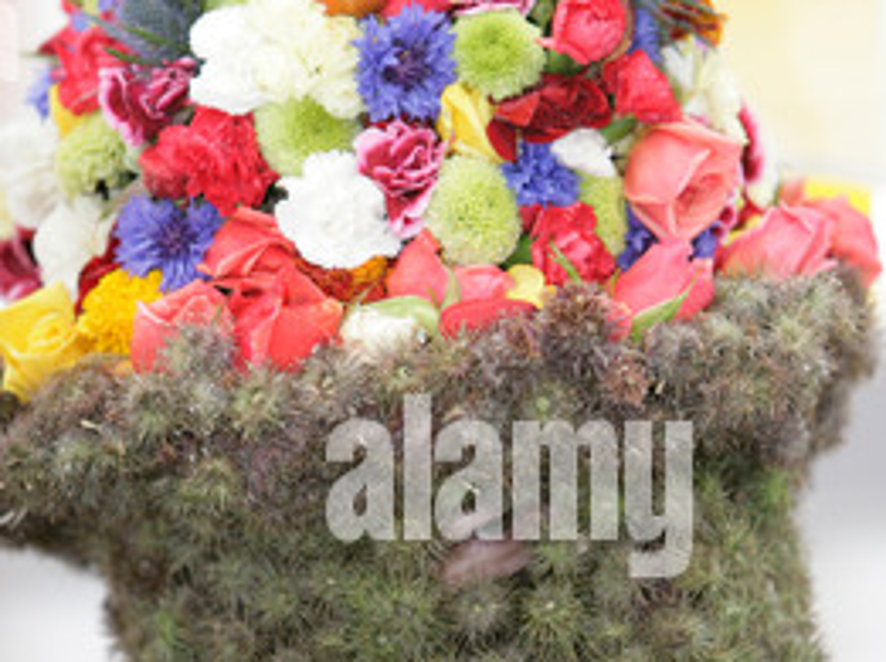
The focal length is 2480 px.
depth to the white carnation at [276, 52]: 0.95 meters
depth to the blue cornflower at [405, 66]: 0.95 meters
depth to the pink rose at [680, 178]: 0.97 meters
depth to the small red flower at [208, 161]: 0.95 meters
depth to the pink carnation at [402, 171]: 0.94 meters
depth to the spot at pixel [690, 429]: 0.95 meters
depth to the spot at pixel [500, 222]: 0.95 meters
